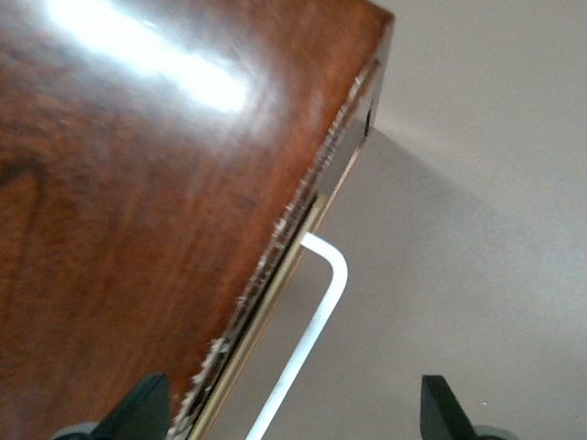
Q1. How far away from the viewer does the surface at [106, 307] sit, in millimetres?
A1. Looks like 176 millimetres.

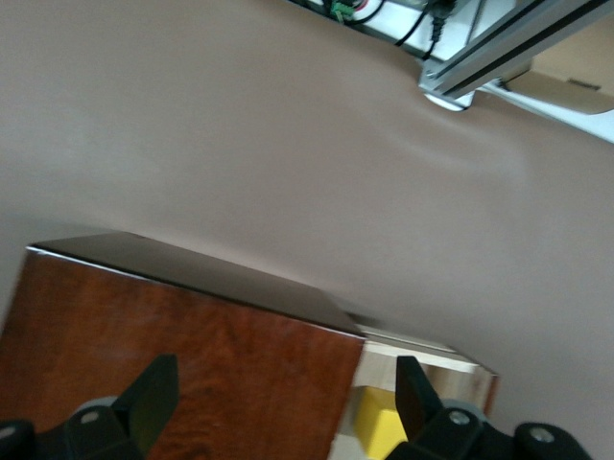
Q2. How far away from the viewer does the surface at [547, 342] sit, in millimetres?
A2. Looks like 570 millimetres.

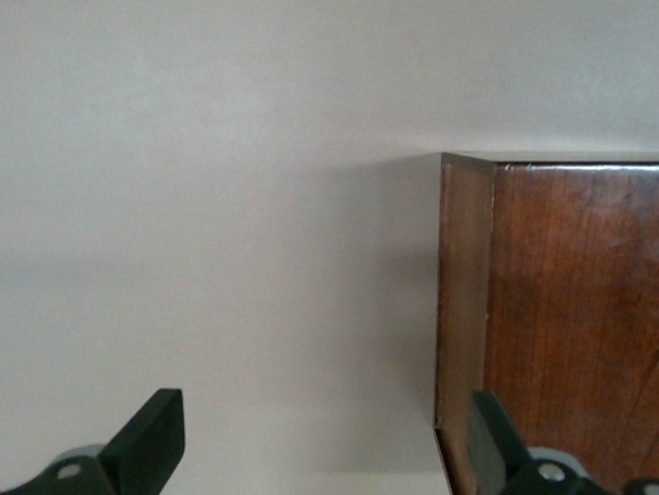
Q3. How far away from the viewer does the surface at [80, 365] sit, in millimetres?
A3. Looks like 620 millimetres.

